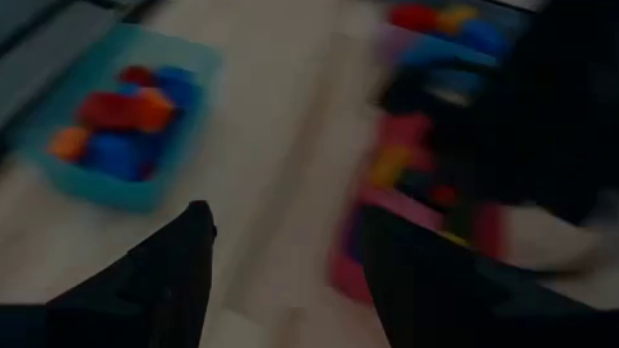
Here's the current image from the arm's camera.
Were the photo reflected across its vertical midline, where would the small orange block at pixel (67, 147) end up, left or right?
right
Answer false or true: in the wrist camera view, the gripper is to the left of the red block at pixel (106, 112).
false
